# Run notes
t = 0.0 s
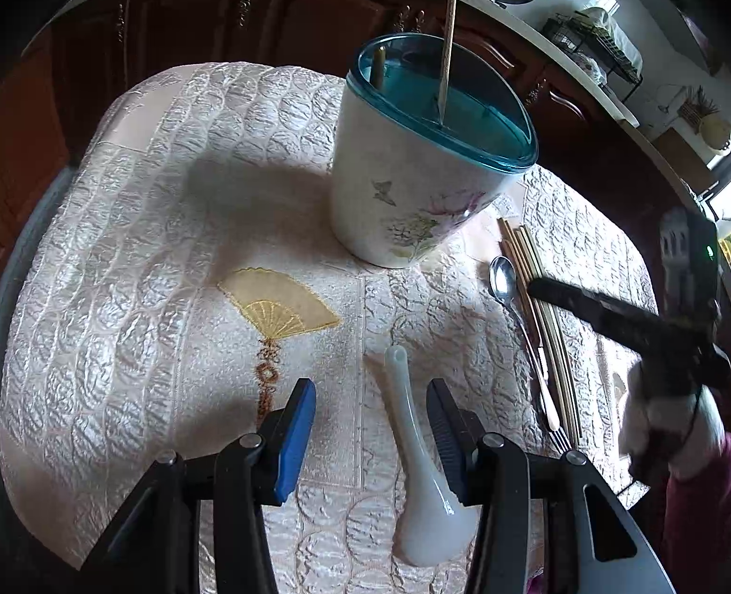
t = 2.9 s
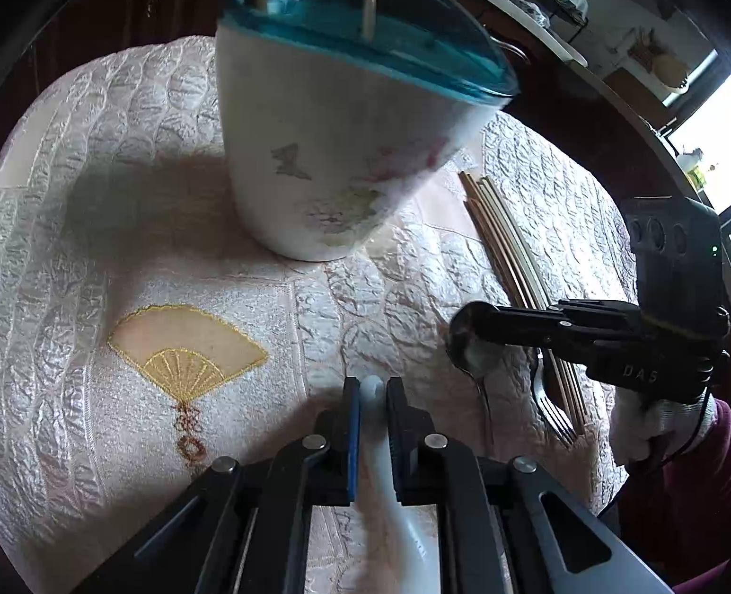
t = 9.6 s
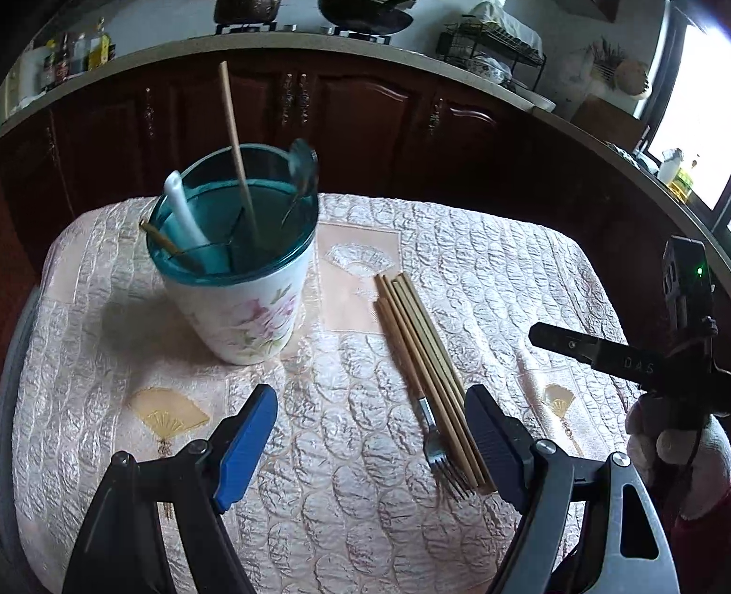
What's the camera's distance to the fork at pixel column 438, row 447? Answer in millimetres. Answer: Somewhere near 211 mm.
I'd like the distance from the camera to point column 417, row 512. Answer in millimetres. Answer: About 170 mm from the camera.
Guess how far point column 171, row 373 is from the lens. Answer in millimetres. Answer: It's roughly 202 mm from the lens.
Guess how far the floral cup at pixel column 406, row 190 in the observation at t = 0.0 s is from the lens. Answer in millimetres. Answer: Around 138 mm.
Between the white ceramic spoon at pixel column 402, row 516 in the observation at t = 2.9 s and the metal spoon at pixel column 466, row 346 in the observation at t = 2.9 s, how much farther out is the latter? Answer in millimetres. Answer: 51 mm, approximately.
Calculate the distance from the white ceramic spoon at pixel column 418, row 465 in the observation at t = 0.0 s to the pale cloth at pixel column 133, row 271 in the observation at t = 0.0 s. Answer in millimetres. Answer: Around 214 mm, point to point.
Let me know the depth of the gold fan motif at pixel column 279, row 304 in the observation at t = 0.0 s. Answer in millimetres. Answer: The depth is 167 mm.
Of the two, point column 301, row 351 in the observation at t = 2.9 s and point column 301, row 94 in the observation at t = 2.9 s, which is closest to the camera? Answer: It's point column 301, row 94 in the observation at t = 2.9 s.
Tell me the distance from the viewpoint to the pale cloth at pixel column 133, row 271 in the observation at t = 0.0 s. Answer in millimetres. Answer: I'd estimate 142 mm.
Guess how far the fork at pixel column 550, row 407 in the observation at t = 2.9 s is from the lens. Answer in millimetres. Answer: I'd estimate 170 mm.
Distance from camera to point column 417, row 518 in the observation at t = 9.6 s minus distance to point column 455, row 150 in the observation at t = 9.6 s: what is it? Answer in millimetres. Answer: Around -708 mm, I think.
